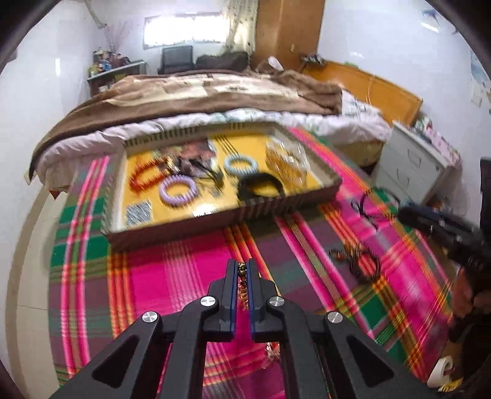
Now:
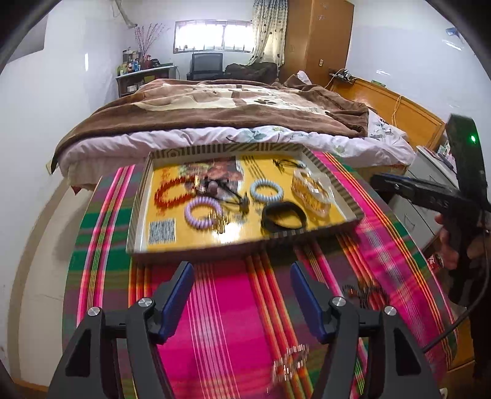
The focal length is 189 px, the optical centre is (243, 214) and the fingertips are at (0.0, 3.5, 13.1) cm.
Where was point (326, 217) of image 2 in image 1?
[303, 185]
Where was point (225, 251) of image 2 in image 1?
[202, 224]
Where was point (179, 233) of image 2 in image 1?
[155, 212]
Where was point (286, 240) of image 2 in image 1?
[264, 208]
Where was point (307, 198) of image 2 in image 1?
[282, 168]
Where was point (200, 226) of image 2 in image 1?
[176, 203]
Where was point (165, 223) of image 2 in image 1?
[141, 205]
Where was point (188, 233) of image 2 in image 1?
[164, 211]
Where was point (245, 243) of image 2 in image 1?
[221, 212]
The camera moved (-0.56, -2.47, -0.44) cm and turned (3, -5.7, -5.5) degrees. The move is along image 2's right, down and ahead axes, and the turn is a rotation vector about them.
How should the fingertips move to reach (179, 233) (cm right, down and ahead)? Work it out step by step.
Same point in image 1: (155, 212)
Lens distortion: too large to triangulate
Depth ≈ 23.6 cm
Right of the camera ≈ -8.4 cm
Down from the camera ≈ 2.4 cm
Offset = (right, down, depth) - fingertips = (-8.4, 2.4, 23.6) - (0.0, 3.5, 13.1) = (-8.4, -1.1, 10.5) cm
Is that point where the fingertips would close? no
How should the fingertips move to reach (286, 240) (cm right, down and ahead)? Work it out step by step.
Same point in image 1: (264, 208)
Lens distortion: too large to triangulate
Depth ≈ 22.4 cm
Right of the camera ≈ 5.2 cm
Down from the camera ≈ 3.2 cm
Offset = (right, down, depth) - fingertips = (5.2, 3.2, 22.4) - (0.0, 3.5, 13.1) = (5.2, -0.3, 9.3) cm
Is that point where the fingertips would close? no
